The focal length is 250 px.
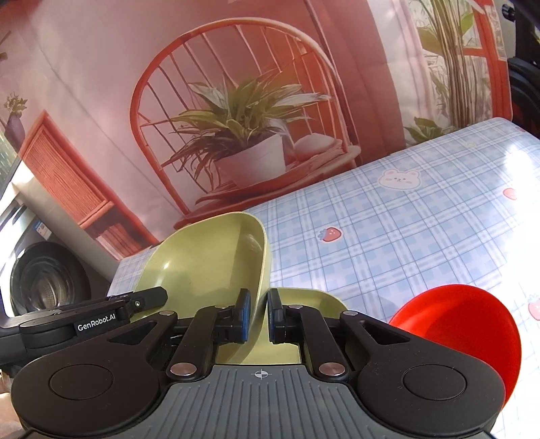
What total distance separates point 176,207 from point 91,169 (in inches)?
9.15

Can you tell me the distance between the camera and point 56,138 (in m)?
0.404

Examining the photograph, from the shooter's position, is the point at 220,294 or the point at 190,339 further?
the point at 220,294

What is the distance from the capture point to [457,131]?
325mm

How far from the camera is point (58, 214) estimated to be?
101.9 cm

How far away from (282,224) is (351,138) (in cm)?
26.3

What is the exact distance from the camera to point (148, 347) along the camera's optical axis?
0.064m

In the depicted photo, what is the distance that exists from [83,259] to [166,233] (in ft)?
3.324

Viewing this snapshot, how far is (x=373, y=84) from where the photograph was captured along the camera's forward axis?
387mm

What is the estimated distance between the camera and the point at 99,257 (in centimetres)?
123.8

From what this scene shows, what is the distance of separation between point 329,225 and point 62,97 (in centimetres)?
57.4

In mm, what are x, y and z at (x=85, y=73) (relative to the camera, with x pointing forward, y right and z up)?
(328, -335, 314)

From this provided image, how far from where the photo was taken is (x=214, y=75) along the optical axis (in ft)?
1.218

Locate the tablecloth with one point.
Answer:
(506,176)

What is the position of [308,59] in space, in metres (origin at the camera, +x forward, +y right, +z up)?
(0.357, 0.088, 0.306)

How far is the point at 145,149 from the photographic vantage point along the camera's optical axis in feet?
1.521

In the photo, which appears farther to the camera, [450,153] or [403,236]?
[450,153]

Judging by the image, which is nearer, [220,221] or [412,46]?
[220,221]
